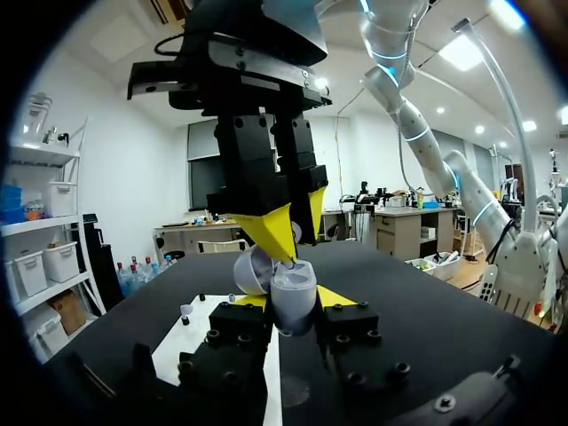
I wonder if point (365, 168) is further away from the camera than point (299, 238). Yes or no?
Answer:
yes
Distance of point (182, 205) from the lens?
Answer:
9 feet
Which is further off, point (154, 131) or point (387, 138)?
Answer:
point (387, 138)
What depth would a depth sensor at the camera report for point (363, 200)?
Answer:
6 feet
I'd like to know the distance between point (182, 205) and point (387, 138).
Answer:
12 feet
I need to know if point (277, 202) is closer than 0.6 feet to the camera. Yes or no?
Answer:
yes
